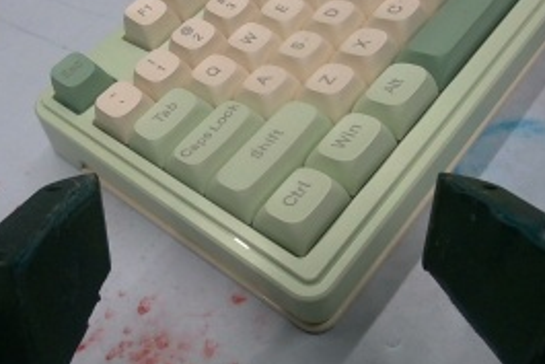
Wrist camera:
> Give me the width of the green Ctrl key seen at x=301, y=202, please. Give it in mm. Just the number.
16
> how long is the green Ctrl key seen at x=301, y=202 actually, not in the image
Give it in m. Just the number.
0.023
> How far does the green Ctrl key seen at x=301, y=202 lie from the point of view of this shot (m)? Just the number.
0.118
